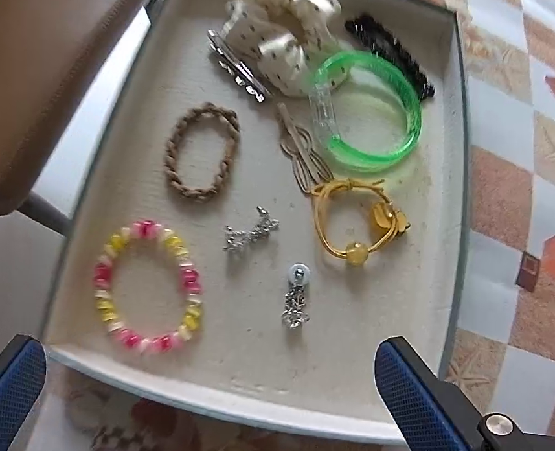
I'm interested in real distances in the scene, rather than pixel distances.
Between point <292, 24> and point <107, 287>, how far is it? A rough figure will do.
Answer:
Roughly 21 centimetres.
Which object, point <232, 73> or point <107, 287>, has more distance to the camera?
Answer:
I'd go with point <232, 73>.
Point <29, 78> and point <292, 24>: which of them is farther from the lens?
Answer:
The farther one is point <29, 78>.
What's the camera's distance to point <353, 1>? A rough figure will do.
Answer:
I'd say 27 centimetres.
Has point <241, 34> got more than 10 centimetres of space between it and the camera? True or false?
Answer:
true
